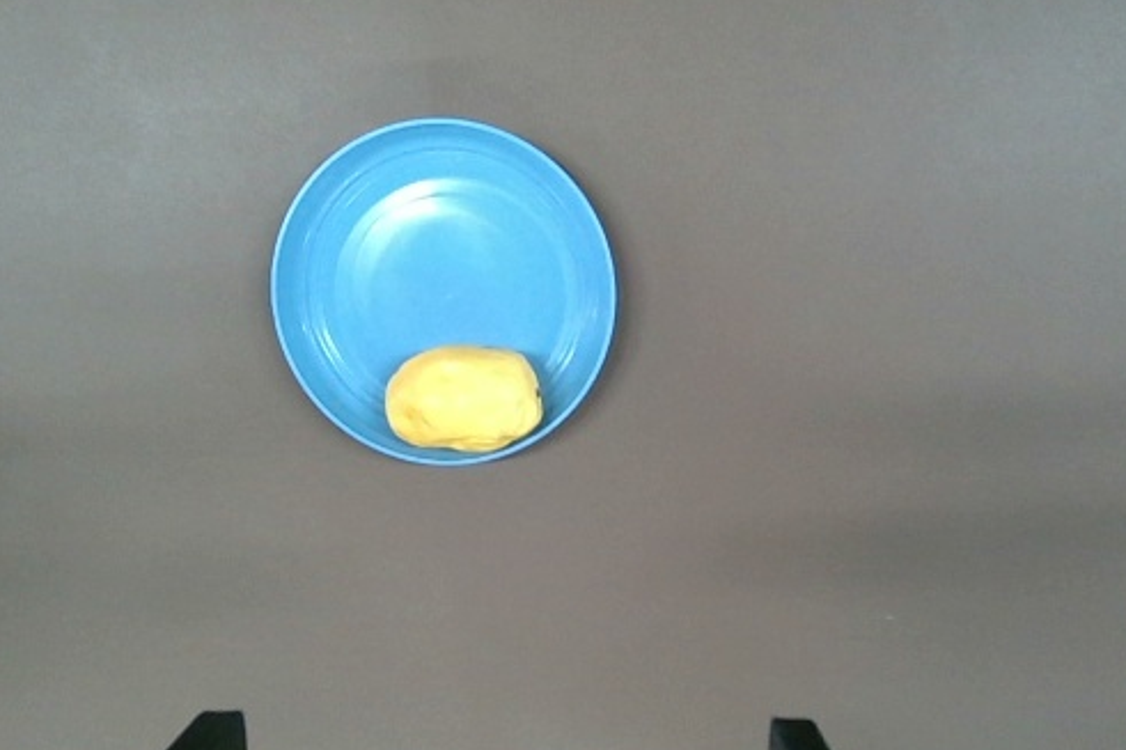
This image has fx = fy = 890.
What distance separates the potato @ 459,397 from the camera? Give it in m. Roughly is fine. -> It's 0.50 m away.
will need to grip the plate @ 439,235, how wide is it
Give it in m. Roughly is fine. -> Close to 0.20 m.
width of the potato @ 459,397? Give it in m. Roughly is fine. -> Approximately 0.06 m.
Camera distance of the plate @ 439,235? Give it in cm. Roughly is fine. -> About 53 cm.
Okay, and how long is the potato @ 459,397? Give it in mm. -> 88 mm or so.
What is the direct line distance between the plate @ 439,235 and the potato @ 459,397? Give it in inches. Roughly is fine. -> ~4 in
